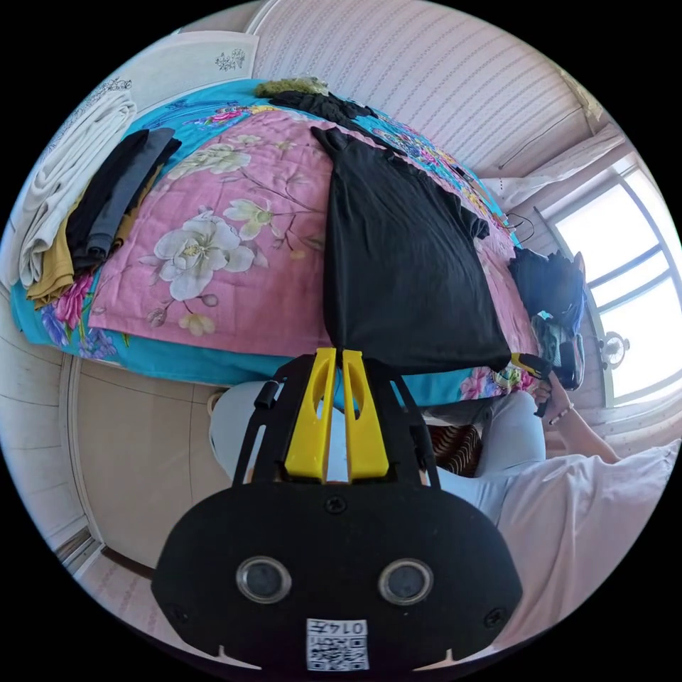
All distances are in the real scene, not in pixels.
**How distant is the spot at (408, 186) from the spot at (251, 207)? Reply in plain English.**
The straight-line distance between the spot at (251, 207) and the spot at (408, 186) is 46.8 centimeters.

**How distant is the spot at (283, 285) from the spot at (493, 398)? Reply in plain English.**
The straight-line distance between the spot at (493, 398) and the spot at (283, 285) is 70.7 centimeters.

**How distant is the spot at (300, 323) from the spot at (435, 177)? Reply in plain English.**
The straight-line distance between the spot at (435, 177) and the spot at (300, 323) is 99.6 centimeters.

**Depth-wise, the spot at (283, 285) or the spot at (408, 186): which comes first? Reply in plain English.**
Out of the spot at (283, 285) and the spot at (408, 186), closest to the camera is the spot at (283, 285).

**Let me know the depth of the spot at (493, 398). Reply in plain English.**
The spot at (493, 398) appears at a camera distance of 55.5 centimeters.

